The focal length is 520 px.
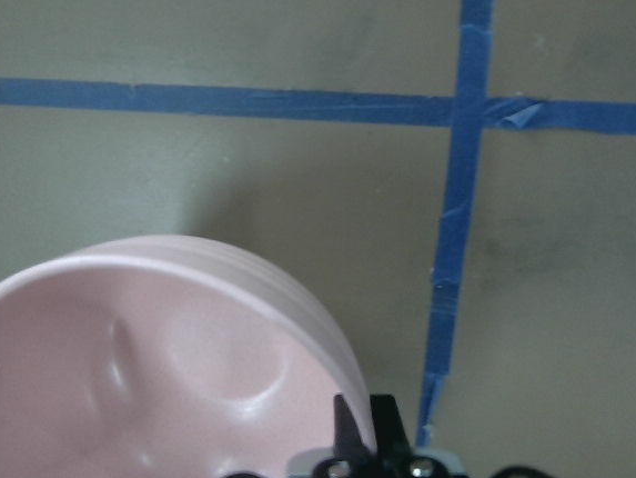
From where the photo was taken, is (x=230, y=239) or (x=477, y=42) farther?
(x=230, y=239)

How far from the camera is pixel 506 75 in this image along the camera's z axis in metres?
0.165

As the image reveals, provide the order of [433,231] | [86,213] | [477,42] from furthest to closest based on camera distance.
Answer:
[86,213] > [433,231] > [477,42]

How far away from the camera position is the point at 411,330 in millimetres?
198

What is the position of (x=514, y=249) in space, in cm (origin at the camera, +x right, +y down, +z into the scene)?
(7.0, 0.4, 18.2)

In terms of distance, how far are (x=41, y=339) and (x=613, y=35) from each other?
0.649ft

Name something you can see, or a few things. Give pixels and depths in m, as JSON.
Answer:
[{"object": "bowl", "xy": [137, 362], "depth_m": 0.183}]

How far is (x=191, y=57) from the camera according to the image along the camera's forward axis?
0.588 feet

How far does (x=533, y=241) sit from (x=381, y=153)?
0.062m

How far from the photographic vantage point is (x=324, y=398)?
17.2cm

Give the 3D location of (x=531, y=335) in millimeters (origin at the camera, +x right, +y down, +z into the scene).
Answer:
(80, 36, 191)

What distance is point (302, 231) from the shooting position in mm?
193

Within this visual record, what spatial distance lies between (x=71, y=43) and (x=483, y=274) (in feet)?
0.555

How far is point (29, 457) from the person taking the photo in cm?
15.4

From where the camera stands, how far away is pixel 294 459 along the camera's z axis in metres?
0.130

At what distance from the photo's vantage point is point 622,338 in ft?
0.609

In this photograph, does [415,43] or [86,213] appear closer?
[415,43]

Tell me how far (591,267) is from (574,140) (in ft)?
0.149
